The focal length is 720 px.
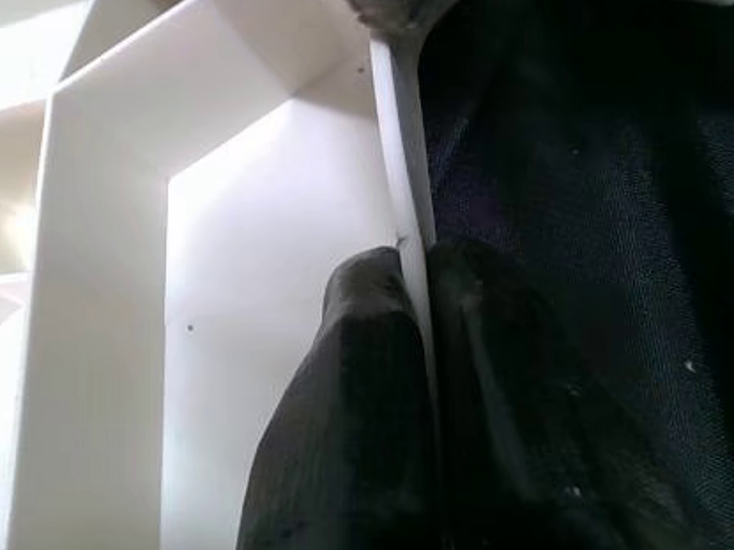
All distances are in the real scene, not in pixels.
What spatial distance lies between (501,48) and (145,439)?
0.295 ft

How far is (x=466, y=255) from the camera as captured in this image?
0.09 metres

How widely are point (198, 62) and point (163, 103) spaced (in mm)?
10

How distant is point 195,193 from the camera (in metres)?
0.14

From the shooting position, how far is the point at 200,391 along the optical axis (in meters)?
0.13

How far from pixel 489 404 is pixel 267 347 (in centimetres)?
6.8

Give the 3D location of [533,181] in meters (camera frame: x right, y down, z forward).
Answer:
(0.027, -0.015, 0.115)

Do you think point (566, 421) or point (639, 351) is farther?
point (639, 351)

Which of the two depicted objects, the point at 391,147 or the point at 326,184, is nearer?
the point at 391,147

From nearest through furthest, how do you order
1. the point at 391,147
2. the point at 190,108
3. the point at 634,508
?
the point at 634,508
the point at 391,147
the point at 190,108

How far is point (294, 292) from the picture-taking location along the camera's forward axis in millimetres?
127

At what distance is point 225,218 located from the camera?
0.14 meters

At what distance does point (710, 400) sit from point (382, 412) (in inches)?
2.36

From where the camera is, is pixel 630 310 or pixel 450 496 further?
pixel 630 310

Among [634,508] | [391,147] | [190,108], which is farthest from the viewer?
[190,108]

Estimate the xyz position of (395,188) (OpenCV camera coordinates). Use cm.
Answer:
(0.4, -1.2, 10.0)

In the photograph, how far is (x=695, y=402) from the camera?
0.10 metres

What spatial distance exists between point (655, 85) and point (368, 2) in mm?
60

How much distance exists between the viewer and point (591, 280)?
109mm

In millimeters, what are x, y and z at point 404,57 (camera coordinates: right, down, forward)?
(6, -34, 112)

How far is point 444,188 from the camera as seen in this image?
0.388 ft

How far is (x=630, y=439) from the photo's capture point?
0.06m

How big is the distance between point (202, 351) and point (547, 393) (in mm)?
80
